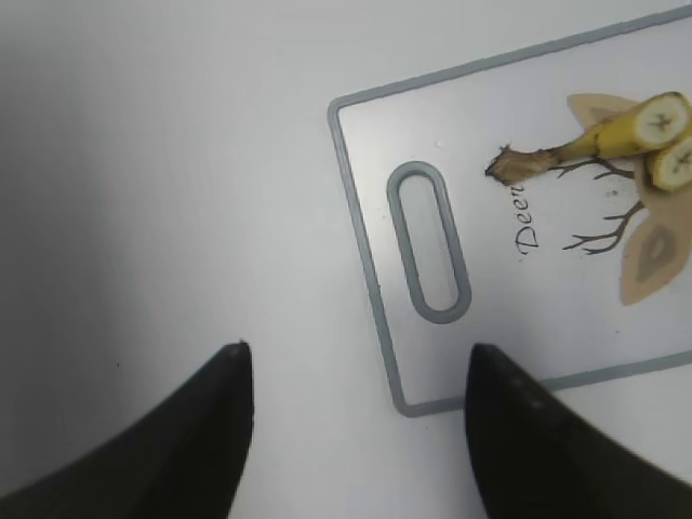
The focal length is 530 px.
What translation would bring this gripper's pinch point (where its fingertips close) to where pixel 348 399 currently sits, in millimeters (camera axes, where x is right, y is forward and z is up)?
(-3, 251, -77)

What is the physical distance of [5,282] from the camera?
1.305 ft

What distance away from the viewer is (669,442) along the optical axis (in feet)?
1.150

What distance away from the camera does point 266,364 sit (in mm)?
377

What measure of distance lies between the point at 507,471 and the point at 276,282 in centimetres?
29.4

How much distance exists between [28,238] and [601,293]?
407 millimetres

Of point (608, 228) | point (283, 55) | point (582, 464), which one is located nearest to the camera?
point (582, 464)

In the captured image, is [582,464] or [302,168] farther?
[302,168]

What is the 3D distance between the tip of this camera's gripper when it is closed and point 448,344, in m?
0.251

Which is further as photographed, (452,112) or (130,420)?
(130,420)

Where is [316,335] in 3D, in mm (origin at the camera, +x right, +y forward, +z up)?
(-23, 374, -65)

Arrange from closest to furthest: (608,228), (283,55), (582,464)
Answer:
(582,464) → (608,228) → (283,55)

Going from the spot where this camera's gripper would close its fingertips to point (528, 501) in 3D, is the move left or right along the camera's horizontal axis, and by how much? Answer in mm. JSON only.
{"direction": "right", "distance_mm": 26}

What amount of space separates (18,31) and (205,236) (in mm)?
210

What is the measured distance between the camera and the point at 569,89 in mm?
354

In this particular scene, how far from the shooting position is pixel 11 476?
0.396 meters

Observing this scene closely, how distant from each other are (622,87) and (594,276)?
125 millimetres

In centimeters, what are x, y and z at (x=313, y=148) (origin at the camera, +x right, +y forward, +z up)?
(-2.6, 37.5, 6.7)

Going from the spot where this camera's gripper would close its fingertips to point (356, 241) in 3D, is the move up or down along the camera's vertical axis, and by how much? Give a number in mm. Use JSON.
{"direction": "up", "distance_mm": 33}

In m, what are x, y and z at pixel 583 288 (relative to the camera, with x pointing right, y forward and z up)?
(0.154, 0.351, -0.030)

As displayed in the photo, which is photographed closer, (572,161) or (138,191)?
(572,161)

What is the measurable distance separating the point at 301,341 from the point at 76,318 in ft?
0.550

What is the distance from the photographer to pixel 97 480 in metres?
0.069

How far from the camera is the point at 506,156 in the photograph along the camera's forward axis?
0.352 metres

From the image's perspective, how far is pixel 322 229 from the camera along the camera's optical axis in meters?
0.374

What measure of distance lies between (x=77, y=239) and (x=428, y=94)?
0.899 feet

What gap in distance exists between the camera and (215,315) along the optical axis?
1.251 ft
